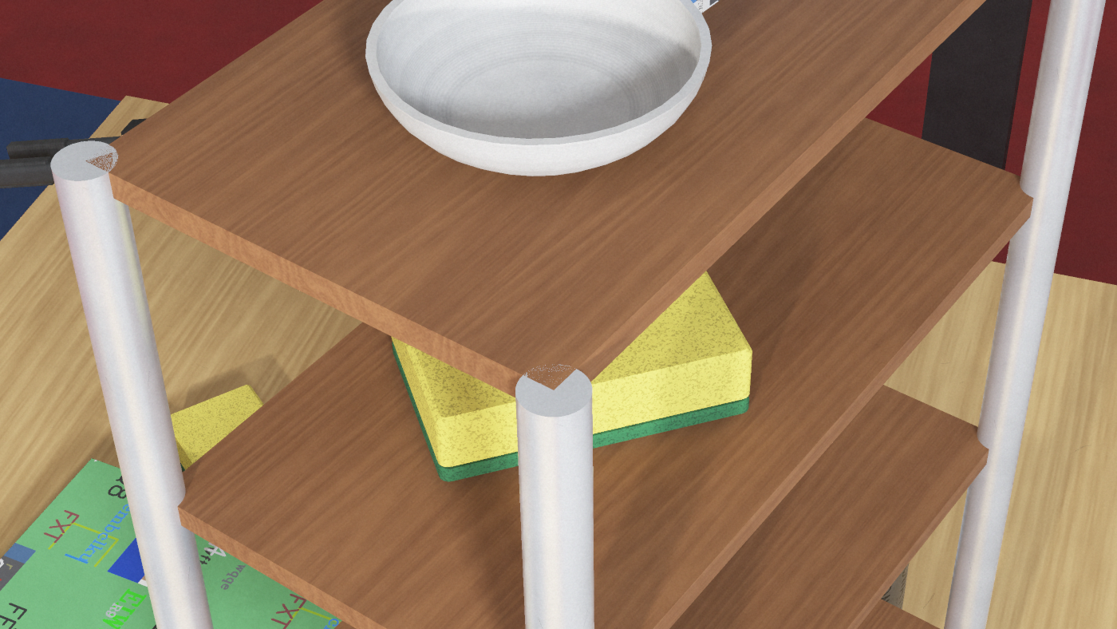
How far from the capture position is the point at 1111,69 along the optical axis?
325.5 centimetres

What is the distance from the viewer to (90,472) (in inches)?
46.78

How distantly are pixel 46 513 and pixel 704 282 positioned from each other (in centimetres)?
59.4

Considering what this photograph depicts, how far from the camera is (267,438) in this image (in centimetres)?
68.8

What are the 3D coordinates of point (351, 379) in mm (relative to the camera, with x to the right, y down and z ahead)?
(-74, 23, 710)

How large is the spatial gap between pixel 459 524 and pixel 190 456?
2.027ft

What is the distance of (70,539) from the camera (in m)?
1.148

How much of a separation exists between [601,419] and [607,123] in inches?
5.12

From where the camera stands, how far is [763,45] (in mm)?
616

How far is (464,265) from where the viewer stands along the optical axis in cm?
53.8

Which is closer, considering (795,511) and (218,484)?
(218,484)

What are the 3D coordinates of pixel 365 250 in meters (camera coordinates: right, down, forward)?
(-0.053, -0.018, 0.544)

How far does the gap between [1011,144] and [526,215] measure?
2660 mm

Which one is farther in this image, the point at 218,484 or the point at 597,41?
the point at 218,484

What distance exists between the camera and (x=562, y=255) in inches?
21.29

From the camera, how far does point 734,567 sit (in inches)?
32.46

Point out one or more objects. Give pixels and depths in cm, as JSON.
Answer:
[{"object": "bowl", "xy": [538, 77], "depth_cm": 59.8}]

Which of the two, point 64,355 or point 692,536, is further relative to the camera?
point 64,355
